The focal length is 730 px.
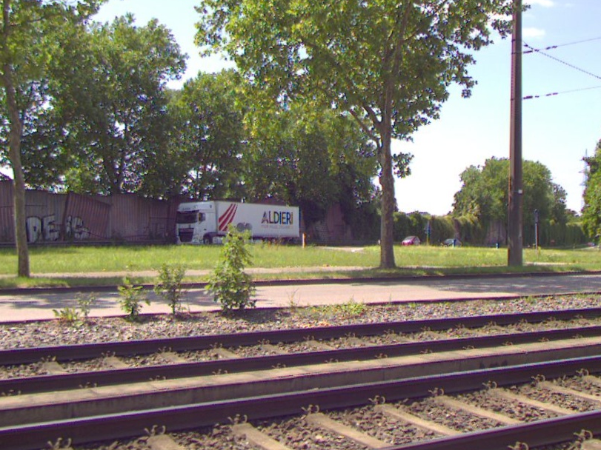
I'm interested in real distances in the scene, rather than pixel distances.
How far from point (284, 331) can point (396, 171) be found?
16.1 metres

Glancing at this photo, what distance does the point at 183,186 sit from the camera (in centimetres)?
6547

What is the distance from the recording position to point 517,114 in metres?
26.9

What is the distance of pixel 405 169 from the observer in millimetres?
24662

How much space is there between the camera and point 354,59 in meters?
21.9

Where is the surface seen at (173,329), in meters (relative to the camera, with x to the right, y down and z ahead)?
(-1.67, 1.32, 9.52)

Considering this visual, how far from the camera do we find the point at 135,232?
62005 millimetres

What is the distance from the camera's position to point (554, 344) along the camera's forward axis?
8.52m

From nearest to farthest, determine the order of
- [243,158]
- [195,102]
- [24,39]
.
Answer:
[24,39] < [195,102] < [243,158]

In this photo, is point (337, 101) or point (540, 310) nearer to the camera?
point (540, 310)

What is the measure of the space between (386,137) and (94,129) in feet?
117

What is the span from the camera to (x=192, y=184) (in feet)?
220

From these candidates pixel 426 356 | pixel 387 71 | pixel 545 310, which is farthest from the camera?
pixel 387 71

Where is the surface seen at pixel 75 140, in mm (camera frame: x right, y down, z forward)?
(-16789, -6011, 53351)

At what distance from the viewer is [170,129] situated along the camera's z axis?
61153 mm

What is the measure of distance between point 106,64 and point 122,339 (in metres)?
51.9

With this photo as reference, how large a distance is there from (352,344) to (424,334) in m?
2.07

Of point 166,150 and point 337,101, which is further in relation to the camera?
point 166,150

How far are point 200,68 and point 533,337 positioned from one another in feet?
203

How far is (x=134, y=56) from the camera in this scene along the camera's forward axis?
56.0m

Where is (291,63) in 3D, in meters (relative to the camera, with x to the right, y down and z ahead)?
(-0.33, -5.38, 25.10)

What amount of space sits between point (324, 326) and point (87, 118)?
53.5 metres

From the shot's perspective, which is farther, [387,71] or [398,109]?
[398,109]
